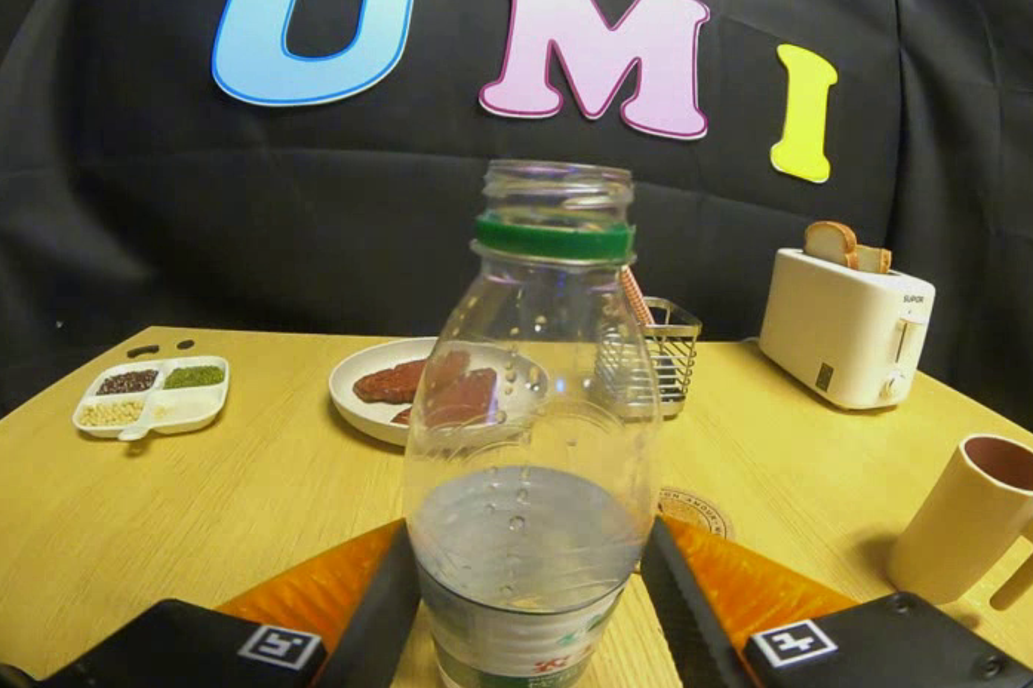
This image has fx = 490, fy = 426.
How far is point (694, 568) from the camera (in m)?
0.103
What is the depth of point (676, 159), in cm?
67.7
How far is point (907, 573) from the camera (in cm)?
19.0
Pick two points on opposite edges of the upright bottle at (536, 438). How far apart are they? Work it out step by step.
Real size ≈ 5.3 cm
Edges: (410, 432), (657, 444)
Apparent size = sqrt((657 - 410)^2 + (444 - 432)^2) = 247 px
